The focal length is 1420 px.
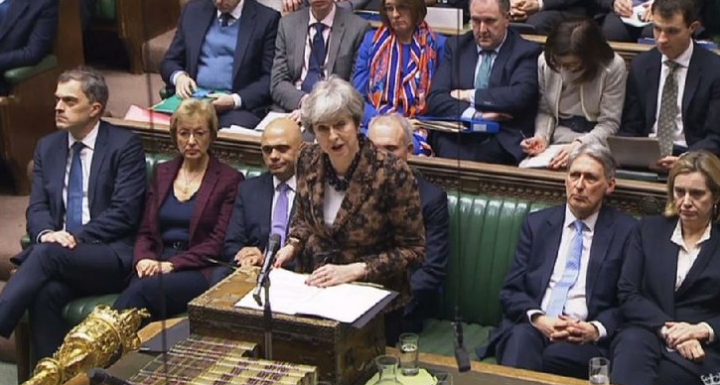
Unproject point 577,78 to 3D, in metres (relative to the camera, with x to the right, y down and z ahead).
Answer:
(0.81, -0.43, 5.30)

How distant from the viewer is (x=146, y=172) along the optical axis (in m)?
5.37

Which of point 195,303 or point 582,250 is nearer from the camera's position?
point 195,303

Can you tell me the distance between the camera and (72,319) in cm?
508

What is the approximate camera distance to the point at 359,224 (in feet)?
13.5

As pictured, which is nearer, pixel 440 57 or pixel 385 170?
pixel 385 170

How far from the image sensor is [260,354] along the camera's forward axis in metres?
3.74

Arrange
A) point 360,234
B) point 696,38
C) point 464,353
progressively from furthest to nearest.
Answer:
point 696,38 > point 360,234 > point 464,353

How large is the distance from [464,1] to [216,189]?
6.75 ft

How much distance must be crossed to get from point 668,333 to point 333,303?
1.15 meters

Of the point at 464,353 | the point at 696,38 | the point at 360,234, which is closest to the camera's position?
the point at 464,353

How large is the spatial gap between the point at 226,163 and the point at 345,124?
1.40 meters

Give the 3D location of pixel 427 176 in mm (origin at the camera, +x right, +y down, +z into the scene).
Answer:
(239, -58, 5018)

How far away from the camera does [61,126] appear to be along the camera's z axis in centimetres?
529

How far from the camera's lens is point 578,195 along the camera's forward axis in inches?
177

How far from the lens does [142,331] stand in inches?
167

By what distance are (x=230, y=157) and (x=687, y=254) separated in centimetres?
183

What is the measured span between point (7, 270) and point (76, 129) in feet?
2.85

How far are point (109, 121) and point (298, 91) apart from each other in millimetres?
780

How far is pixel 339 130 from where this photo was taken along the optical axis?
4.06 meters

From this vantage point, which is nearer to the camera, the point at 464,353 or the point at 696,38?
the point at 464,353

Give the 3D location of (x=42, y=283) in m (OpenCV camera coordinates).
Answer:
(-1.13, 0.32, 5.04)

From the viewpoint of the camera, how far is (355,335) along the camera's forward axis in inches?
146
